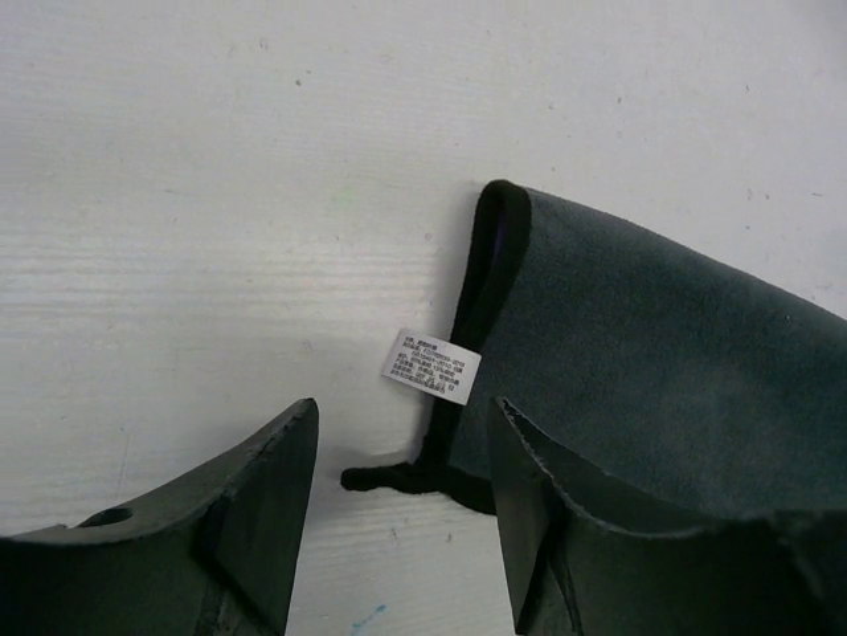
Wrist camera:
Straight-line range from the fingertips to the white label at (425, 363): 0.055 m.
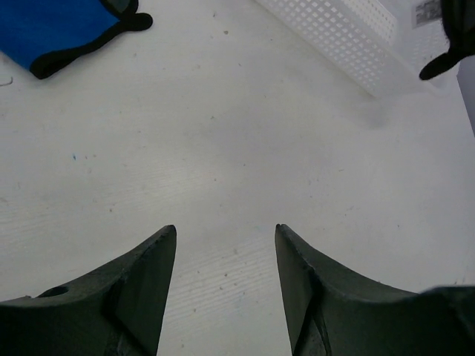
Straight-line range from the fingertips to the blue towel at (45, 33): 0.280 m.
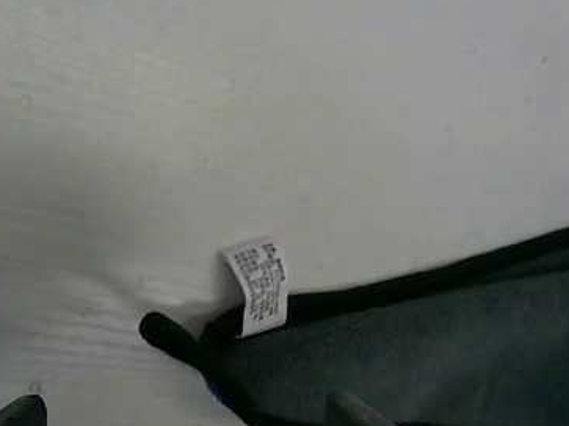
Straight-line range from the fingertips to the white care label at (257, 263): 0.082 m.
